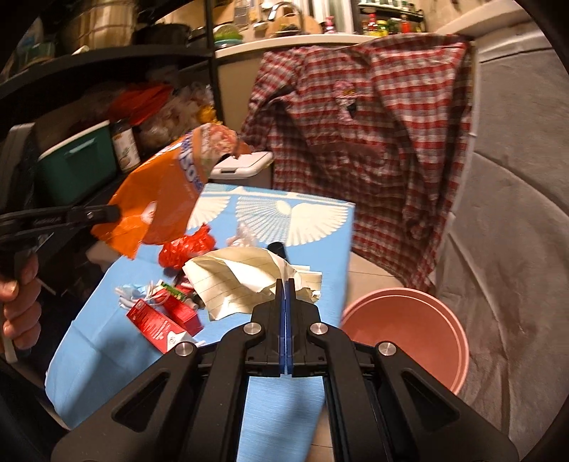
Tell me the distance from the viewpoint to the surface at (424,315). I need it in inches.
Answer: 13in
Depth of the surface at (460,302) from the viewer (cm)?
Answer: 30cm
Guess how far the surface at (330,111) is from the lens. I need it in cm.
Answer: 65cm
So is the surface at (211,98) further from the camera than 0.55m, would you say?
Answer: yes
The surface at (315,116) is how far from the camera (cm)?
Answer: 69cm
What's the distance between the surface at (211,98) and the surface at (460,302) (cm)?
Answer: 106cm
